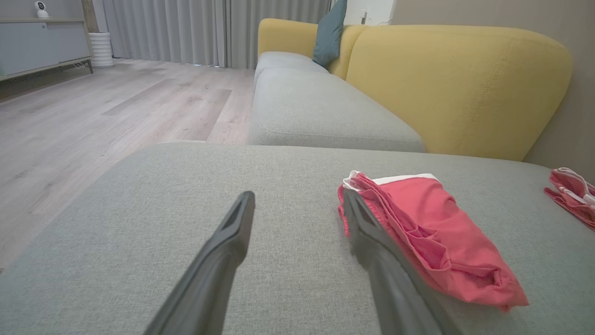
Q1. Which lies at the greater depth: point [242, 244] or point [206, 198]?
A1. point [206, 198]

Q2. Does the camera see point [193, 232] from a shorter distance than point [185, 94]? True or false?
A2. true

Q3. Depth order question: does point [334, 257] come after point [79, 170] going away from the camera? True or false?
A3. false

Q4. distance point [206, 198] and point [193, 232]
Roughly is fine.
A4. 6cm

